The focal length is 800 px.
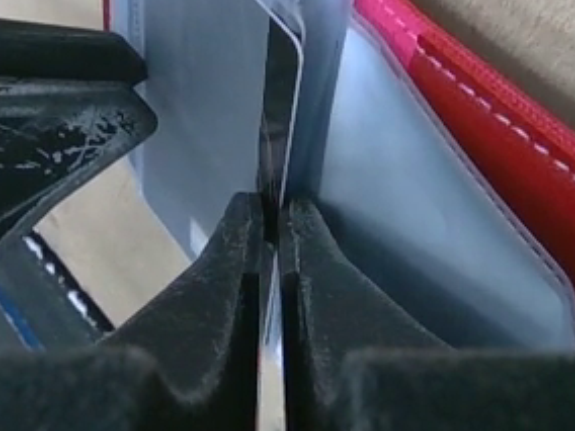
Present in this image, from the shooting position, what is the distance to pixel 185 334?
0.083m

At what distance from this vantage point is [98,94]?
154 mm

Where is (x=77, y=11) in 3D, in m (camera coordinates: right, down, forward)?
(-0.060, -0.058, 0.221)

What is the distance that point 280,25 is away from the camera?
125 mm

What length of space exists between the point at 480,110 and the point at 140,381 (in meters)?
0.085

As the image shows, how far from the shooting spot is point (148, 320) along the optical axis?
88 mm

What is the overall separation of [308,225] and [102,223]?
0.155 m

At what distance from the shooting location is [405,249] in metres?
0.128

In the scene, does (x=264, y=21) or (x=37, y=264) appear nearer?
(x=264, y=21)

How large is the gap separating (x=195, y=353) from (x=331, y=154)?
0.063 m

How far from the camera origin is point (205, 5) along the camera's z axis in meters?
0.143

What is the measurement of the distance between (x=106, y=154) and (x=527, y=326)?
9.0 cm

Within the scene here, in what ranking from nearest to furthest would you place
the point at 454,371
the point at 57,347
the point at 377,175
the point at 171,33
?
the point at 454,371
the point at 377,175
the point at 171,33
the point at 57,347

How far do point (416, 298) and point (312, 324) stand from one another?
0.047 meters

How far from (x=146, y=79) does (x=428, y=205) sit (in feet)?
0.268

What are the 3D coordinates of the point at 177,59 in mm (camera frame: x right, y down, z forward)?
(-23, -32, 161)

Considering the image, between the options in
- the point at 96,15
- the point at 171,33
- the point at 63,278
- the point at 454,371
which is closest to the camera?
the point at 454,371

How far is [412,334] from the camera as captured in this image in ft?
0.279

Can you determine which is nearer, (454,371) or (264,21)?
(454,371)

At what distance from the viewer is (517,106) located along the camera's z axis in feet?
0.351

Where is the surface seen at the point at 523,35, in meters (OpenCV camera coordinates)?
(0.034, -0.026, 0.112)

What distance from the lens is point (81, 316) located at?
0.305m

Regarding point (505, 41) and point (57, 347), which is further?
point (57, 347)
